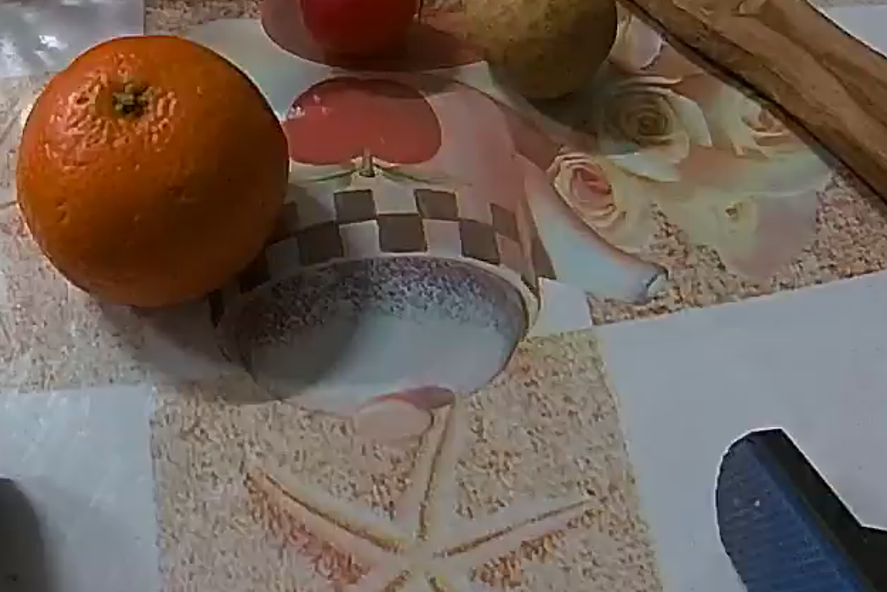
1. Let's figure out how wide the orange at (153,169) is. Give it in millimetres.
Roughly 36 millimetres.
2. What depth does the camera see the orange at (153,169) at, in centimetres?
Around 10.7 centimetres.
